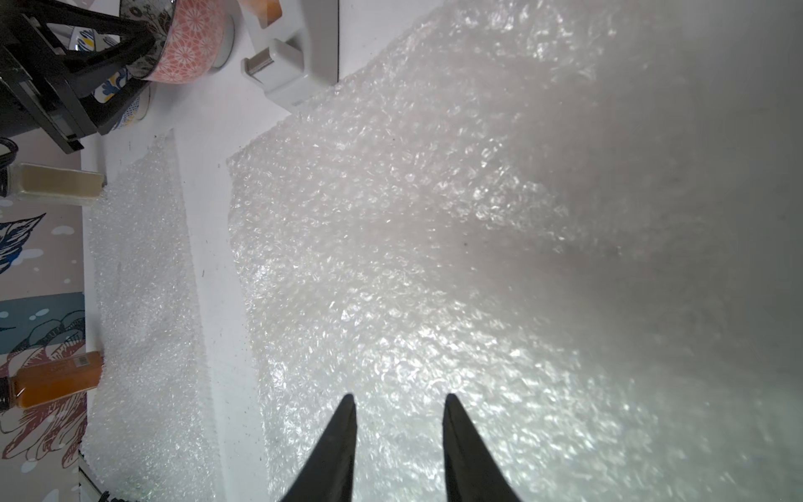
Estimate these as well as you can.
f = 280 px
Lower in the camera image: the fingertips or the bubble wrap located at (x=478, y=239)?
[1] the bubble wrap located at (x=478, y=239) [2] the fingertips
2
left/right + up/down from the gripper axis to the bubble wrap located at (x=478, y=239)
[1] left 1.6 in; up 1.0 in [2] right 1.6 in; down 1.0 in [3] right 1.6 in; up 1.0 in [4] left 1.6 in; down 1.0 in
3
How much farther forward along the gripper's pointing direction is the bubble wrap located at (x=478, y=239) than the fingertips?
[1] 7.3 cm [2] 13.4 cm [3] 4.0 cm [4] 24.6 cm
1
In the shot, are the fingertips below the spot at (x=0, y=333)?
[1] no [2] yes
2
